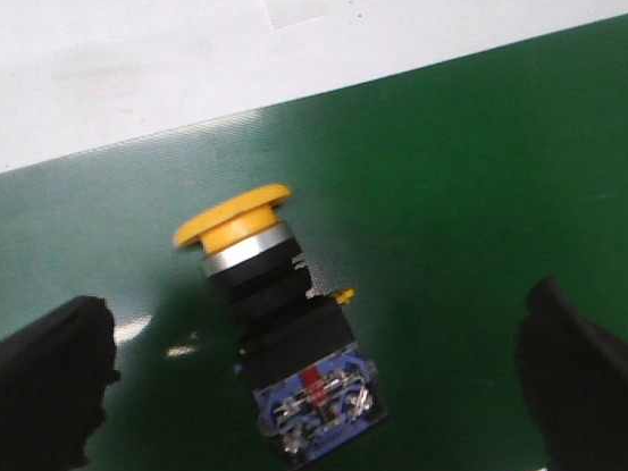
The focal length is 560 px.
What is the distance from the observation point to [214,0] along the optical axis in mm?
217

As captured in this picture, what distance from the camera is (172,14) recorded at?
21.3cm

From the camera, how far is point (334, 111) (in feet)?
0.69

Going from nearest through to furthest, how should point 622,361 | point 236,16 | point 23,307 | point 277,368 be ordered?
point 622,361
point 277,368
point 23,307
point 236,16

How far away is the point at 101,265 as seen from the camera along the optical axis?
0.624 feet

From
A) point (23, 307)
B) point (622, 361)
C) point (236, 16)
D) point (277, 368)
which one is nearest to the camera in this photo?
point (622, 361)

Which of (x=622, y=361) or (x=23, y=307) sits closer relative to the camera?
(x=622, y=361)

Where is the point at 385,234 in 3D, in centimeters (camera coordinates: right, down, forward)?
(2.6, 0.0, 20.5)

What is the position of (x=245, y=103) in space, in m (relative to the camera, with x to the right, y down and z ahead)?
(-0.026, -0.050, 0.210)

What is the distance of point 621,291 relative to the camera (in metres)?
0.21

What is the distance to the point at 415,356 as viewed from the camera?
0.657ft

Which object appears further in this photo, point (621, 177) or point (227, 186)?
point (621, 177)

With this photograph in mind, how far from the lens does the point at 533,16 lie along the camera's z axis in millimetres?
236

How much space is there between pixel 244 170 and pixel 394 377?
3.57 inches

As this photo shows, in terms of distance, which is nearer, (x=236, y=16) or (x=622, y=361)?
(x=622, y=361)

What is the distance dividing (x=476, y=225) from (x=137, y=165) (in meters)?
0.13

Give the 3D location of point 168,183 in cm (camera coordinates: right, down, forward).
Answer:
(-5.1, -1.9, 19.8)

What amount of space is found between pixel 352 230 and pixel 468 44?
3.79 inches

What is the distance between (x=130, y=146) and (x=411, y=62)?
0.377 feet

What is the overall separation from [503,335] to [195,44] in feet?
0.52

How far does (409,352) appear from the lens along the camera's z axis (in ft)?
0.66

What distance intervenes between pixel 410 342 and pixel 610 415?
0.410ft

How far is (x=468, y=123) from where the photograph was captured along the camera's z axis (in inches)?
8.52
